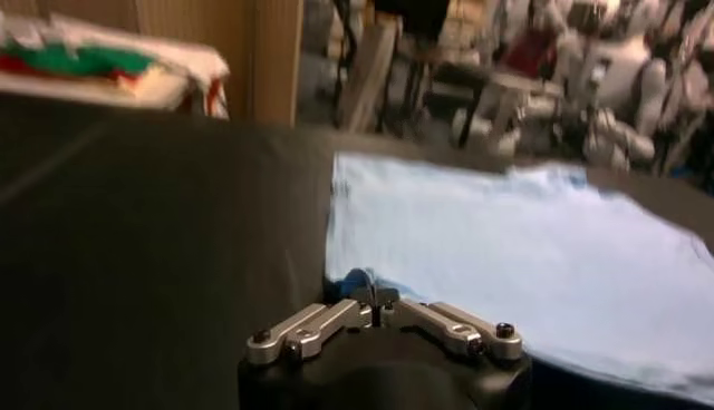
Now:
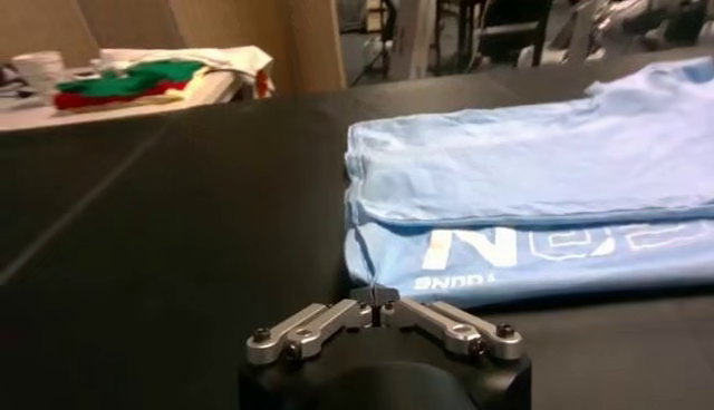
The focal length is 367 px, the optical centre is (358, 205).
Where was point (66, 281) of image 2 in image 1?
out of view
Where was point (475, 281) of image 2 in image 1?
hidden
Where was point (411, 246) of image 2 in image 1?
hidden
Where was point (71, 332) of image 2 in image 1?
out of view
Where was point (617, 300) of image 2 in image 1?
out of view
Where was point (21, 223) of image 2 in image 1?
out of view
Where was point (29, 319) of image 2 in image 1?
out of view
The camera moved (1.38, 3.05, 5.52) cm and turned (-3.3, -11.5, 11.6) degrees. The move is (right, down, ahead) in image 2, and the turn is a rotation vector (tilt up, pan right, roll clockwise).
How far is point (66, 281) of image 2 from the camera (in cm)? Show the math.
Match in image 1: out of view, so can't triangulate
Estimated depth ≈ 29.2 cm
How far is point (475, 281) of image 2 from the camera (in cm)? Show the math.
Match in image 1: hidden, so can't triangulate
Estimated depth ≈ 25.0 cm
